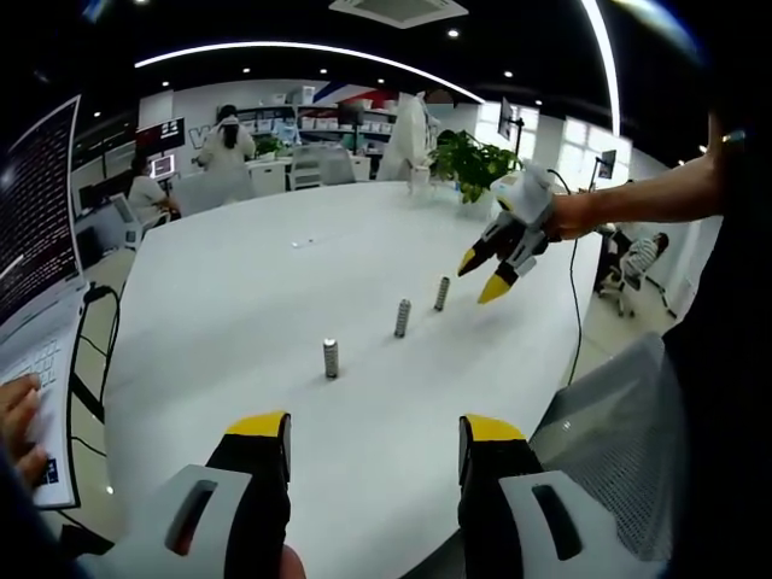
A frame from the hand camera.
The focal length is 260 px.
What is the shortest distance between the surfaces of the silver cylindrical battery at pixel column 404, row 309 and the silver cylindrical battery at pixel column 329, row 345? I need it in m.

0.100 m

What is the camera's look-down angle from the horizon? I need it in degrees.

33°

